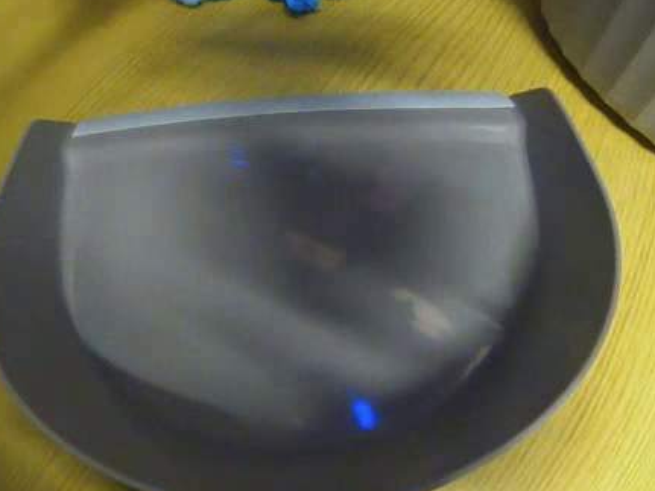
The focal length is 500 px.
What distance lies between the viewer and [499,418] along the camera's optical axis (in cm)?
12.7

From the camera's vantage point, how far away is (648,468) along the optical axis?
0.159 meters

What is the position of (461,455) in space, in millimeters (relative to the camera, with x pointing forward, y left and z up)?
(119, -38, -64)

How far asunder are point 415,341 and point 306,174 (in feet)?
0.271

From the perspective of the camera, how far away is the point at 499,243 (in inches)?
6.94

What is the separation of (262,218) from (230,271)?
26 millimetres

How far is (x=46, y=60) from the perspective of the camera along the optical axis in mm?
252

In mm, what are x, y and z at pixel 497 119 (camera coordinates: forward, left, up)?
(188, -72, 59)

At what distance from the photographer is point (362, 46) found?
0.796ft

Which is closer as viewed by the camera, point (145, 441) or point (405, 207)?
point (145, 441)

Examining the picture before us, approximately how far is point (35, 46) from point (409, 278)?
11.49 inches

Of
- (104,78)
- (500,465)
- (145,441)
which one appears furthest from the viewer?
(104,78)

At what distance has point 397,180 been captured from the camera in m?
0.186

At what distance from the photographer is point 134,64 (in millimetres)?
245

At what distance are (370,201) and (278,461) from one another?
110mm

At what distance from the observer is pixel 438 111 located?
187 mm

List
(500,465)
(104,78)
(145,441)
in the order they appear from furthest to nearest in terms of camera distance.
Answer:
(104,78)
(500,465)
(145,441)

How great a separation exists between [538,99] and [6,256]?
0.723 feet

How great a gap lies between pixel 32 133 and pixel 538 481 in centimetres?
26.6

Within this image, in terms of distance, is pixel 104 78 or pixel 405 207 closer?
pixel 405 207

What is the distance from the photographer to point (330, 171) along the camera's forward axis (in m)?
0.187

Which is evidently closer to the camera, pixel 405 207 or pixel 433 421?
pixel 433 421

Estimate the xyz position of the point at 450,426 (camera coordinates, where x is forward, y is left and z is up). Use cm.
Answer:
(13.7, -3.9, -6.2)
